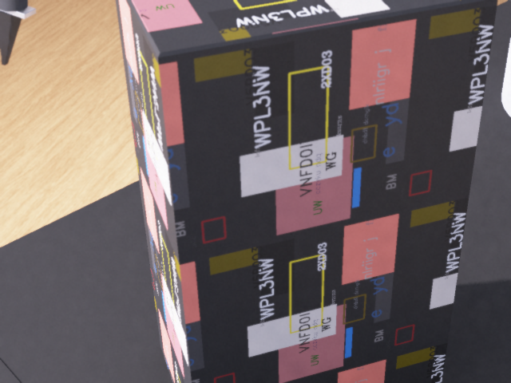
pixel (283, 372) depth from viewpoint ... 0.290 metres
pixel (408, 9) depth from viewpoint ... 0.226 metres
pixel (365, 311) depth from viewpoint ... 0.286 metres
